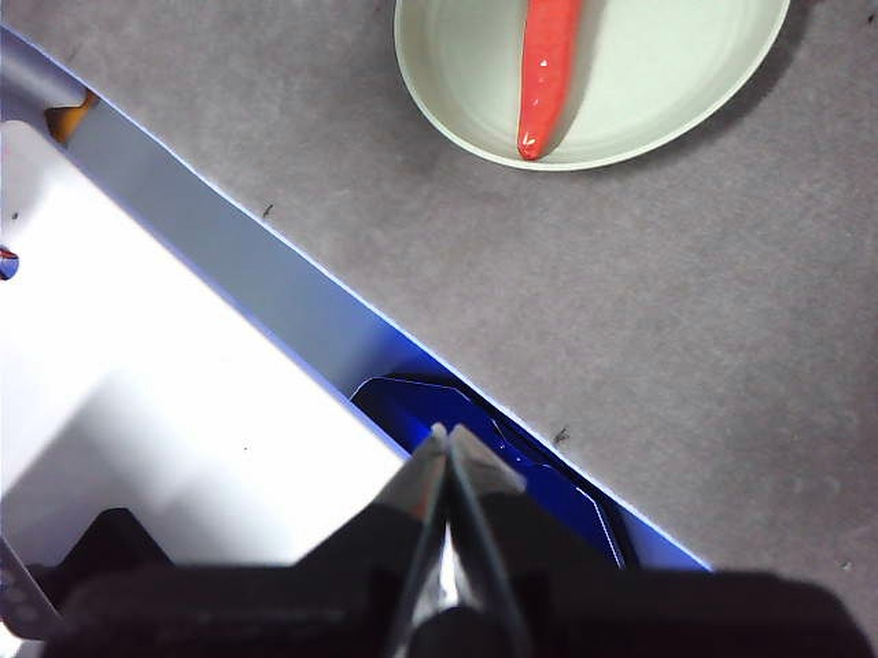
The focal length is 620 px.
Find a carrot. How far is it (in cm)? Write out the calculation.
Position in the image: (541, 34)
Edge pixels: (521, 75), (568, 81)
Apparent span = √((568 − 521)² + (81 − 75)²) = 47 px
Real span ≈ 2.4 cm
Distance = focal length × real span ÷ apparent span = 620 × 2.4 ÷ 47 = 31.7 cm
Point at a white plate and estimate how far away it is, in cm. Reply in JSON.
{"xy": [660, 62], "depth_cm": 31.9}
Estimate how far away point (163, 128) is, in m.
0.41
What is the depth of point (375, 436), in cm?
32.6
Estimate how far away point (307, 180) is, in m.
0.37
